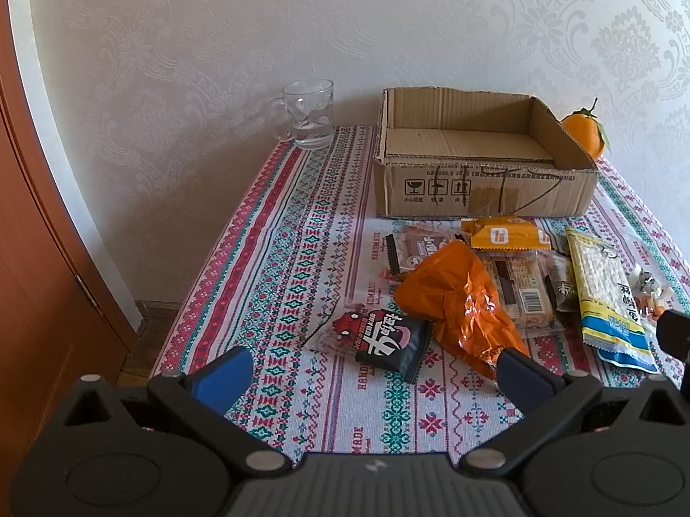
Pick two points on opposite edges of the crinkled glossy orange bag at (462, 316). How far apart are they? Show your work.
True size: about 5.9 cm
Endpoints: (435, 337), (497, 291)
Size in the image = sqrt((497 - 435)^2 + (337 - 291)^2) = 77 px
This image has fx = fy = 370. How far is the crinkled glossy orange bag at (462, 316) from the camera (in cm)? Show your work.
Distance = focal length * true size / size in the image = 370 * 5.9 / 77 = 28.4 cm
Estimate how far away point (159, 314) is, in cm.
96.0
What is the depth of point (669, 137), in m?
0.55
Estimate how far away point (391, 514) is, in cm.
4.7
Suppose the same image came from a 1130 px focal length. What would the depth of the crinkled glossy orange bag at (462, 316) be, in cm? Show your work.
Distance = focal length * true size / size in the image = 1130 * 5.9 / 77 = 86.6 cm
